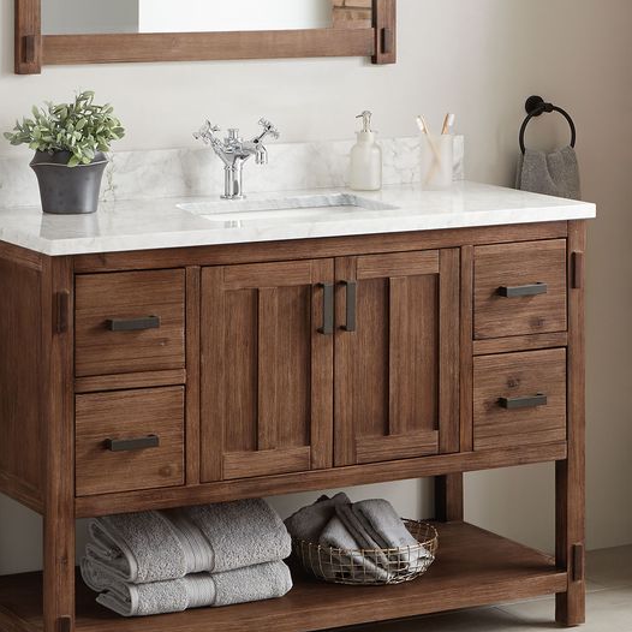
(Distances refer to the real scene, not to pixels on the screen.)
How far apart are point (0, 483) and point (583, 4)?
6.60ft

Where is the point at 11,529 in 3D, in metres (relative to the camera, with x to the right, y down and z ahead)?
(-0.65, 0.45, 5.53)

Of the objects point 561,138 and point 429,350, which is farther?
point 561,138

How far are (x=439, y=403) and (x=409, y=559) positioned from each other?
0.35 meters

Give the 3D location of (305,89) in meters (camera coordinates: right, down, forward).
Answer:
(-0.02, -0.50, 5.81)

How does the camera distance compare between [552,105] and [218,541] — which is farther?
[552,105]

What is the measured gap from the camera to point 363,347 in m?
5.19

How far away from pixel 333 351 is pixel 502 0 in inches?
52.3

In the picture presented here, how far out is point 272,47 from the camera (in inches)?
224

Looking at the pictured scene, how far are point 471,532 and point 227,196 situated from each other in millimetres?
1079

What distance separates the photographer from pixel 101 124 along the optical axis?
202 inches

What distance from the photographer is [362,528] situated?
18.1 feet

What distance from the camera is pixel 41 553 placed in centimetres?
564

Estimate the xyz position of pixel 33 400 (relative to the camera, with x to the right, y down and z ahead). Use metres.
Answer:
(-0.53, 0.16, 4.87)

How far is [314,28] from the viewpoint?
5.75 m

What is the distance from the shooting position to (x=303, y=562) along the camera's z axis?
18.0 ft

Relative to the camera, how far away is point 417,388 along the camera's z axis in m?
5.29

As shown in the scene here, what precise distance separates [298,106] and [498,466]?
961 millimetres

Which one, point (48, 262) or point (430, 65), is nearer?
point (48, 262)

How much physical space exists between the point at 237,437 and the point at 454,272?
58 centimetres

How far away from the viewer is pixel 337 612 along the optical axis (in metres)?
5.25
